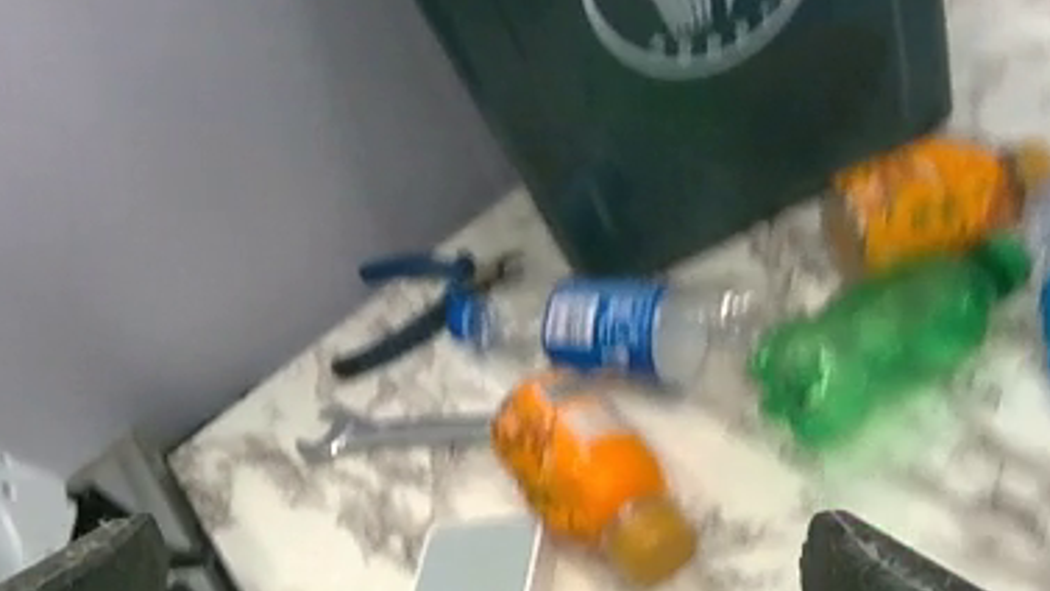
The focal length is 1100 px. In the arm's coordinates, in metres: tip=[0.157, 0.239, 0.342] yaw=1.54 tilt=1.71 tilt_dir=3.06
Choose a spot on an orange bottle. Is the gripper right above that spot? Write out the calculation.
Orange bottle: at (589, 475)
Going straight down, the gripper lands: below the picture
Error right in the picture ~ -0.064 m
Error up in the picture ~ 0.271 m
Picture right, in the arm's axes = (cos(yaw), sin(yaw)) = (cos(1.54), sin(1.54)) = (0.031, 1.000)
Picture up, in the arm's axes = (-sin(yaw), cos(yaw)) = (-1.000, 0.031)
Move = error right * picture right + error up * picture up = -0.064 * (0.031, 1.000) + 0.271 * (-1.000, 0.031) = (-0.273, -0.056) m
Target = tip + move = (0.157, 0.239) + (-0.273, -0.056) = (-0.116, 0.183) m
Distance to move = sqrt((-0.273)**2 + (-0.056)**2) = 0.279 m
Lined up (within 0.02 m)? 0.279 >= 0.02, so no
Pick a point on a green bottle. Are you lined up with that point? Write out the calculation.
Green bottle: at (906, 327)
Going straight down, the gripper lands: below the picture
Error right in the picture ~ 0.096 m
Error up in the picture ~ 0.312 m
Picture right, in the arm's axes = (cos(yaw), sin(yaw)) = (cos(1.54), sin(1.54)) = (0.031, 1.000)
Picture up, in the arm's axes = (-sin(yaw), cos(yaw)) = (-1.000, 0.031)
Move = error right * picture right + error up * picture up = 0.096 * (0.031, 1.000) + 0.312 * (-1.000, 0.031) = (-0.309, 0.106) m
Target = tip + move = (0.157, 0.239) + (-0.309, 0.106) = (-0.152, 0.345) m
Distance to move = sqrt((-0.309)**2 + 0.106**2) = 0.327 m
Lined up (within 0.02 m)? 0.327 >= 0.02, so no
